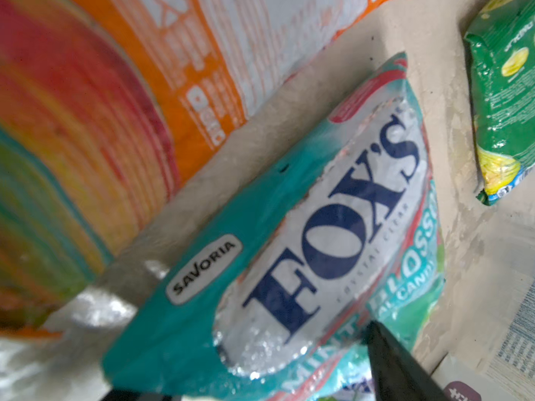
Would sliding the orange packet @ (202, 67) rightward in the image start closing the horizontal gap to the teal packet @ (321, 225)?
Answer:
Yes.
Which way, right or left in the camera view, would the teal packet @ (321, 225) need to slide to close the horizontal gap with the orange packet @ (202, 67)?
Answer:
Left.
